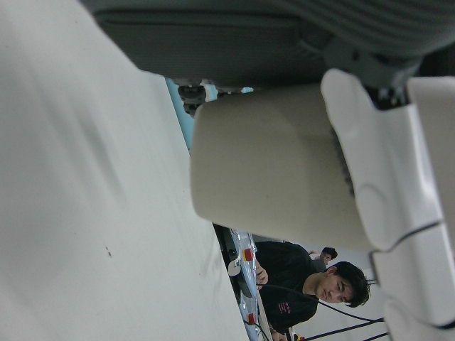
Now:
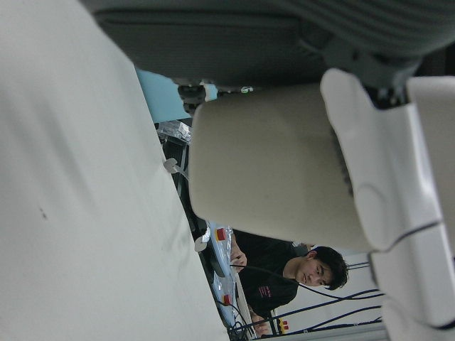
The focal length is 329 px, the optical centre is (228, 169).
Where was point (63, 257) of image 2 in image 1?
[124, 291]
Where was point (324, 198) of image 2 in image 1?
moved
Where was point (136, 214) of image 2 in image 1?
[178, 242]
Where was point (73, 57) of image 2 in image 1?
[125, 96]
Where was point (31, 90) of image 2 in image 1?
[95, 133]
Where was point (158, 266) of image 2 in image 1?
[197, 291]
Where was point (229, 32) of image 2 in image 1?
on the gripper
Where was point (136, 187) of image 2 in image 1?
[177, 214]
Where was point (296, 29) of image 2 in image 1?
on the gripper
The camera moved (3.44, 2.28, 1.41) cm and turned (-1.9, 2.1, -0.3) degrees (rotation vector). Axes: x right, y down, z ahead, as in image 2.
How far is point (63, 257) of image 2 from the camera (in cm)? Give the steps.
In image 1: (124, 291)
Lens distortion: small
Without the rotation = (124, 291) rotated by (1.9, -2.1, 0.3) degrees = (111, 280)
Parallax in x = 111 - 63 = 48 px
Pixels from centre = 111 - 228 = -117 px
Depth = (focal length × move right - pixels from centre × move ahead) / parallax = (329 × 3.44 - (-117) × 1.41) / 48 = (1131.76 - (-164.97)) / 48 = 1296.73 / 48 = 27.0 cm
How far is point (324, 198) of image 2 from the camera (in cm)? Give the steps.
In image 1: it moved, so can't triangulate
Depth by eye ≈ 10.2 cm
